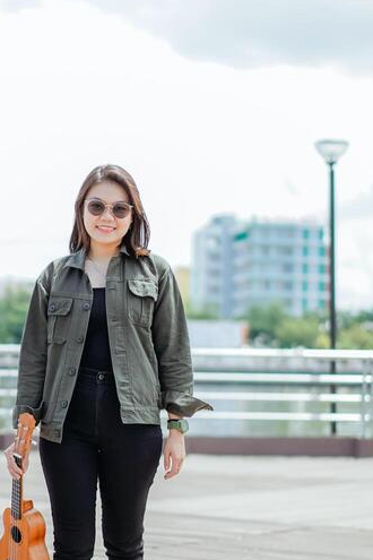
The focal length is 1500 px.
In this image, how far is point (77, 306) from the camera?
14.4 ft

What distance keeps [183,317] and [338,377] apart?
11705mm

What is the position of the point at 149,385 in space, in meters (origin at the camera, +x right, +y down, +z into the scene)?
(-0.11, 0.31, 4.39)

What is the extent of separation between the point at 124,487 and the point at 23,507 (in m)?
0.32

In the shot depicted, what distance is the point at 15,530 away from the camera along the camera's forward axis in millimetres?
4436

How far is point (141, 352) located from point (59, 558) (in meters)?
0.67

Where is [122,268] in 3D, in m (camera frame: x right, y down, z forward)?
(-0.19, -0.03, 4.44)

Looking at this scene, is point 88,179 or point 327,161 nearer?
point 88,179

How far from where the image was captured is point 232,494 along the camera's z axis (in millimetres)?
11219

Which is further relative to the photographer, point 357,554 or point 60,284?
point 357,554

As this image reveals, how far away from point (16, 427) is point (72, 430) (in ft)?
0.65

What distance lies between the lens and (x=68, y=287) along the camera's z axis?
442 centimetres

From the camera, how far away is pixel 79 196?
4470mm

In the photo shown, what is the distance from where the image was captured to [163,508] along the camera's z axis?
32.8 ft

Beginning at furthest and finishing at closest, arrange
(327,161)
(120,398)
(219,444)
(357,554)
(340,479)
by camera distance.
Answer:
1. (327,161)
2. (219,444)
3. (340,479)
4. (357,554)
5. (120,398)

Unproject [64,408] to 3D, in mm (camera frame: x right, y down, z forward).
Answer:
(-350, 371, 4299)

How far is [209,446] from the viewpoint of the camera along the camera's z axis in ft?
51.6

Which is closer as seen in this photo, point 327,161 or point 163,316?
point 163,316

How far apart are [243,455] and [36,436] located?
36.4 ft

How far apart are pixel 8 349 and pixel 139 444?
10.9m

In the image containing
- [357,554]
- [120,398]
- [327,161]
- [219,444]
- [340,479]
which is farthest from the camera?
[327,161]

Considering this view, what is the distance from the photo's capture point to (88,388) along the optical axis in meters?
4.34

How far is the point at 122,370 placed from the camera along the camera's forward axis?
14.2 feet
